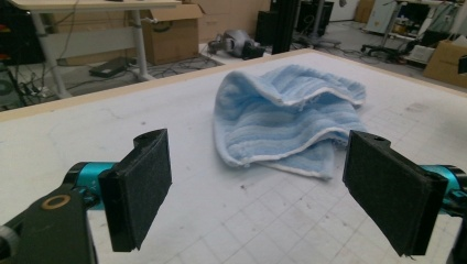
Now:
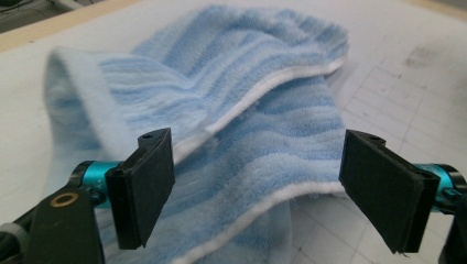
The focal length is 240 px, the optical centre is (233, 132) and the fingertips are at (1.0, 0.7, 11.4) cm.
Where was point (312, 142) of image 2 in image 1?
[343, 128]
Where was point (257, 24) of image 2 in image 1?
[314, 74]
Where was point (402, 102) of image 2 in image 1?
[401, 125]
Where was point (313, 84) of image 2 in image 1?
[344, 103]
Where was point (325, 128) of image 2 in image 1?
[350, 121]
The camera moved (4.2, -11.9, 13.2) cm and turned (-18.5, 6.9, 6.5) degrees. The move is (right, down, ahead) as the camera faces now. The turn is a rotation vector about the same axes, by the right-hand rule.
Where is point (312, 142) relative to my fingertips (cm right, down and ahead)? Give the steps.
In image 1: (343, 128)
Lens distortion: small
Without the rotation = (343, 128) rotated by (18.5, -6.9, -6.5) degrees = (310, 38)
Shift in y = 38 - 142 = -104 px
Pixels from centre = 38 - 132 = -94 px
Depth = (focal length * move down - pixels from centre * move ahead) / shift = (240 * (-11.9) - (-94) * 13.2) / (-104) = (-2856 - (-1240.8)) / (-104) = -1615.2 / (-104) = 15.5 cm
Right of the camera = (x - centre x) * depth / focal length = (312 - 233) * 15.5 / 240 = 5.1 cm
Down from the camera = (y - centre y) * depth / focal length = (142 - 132) * 15.5 / 240 = 0.6 cm
From the fingertips = (right, down, depth) - fingertips = (5.1, 0.6, 15.5) - (1.0, 0.7, 11.4) = (4.1, -0.1, 4.1) cm
Is that point where the fingertips would close? no
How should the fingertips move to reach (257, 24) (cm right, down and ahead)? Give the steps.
In image 1: (314, 74)
Lens distortion: small
Without the rotation = (314, 74) rotated by (18.5, -6.9, -6.5) degrees = (280, -23)
Shift in y = -23 - 24 = -47 px
Pixels from centre = -23 - 132 = -155 px
Depth = (focal length * move down - pixels from centre * move ahead) / shift = (240 * (-11.9) - (-155) * 13.2) / (-47) = (-2856 - (-2046)) / (-47) = -810 / (-47) = 17.2 cm
Right of the camera = (x - centre x) * depth / focal length = (257 - 233) * 17.2 / 240 = 1.7 cm
Down from the camera = (y - centre y) * depth / focal length = (24 - 132) * 17.2 / 240 = -7.7 cm
From the fingertips = (right, down, depth) - fingertips = (1.7, -7.7, 17.2) - (1.0, 0.7, 11.4) = (0.7, -8.4, 5.8) cm
Is that point where the fingertips would close? no
